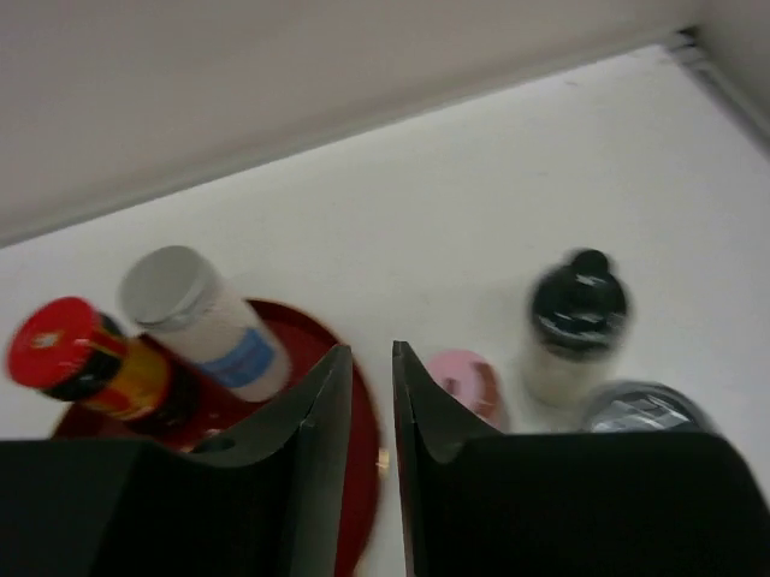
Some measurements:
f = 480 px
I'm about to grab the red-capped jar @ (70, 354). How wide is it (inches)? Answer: 2.4 inches.
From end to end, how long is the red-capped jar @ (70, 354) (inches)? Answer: 5.6 inches.
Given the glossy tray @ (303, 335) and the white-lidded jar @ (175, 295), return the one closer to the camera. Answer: The white-lidded jar.
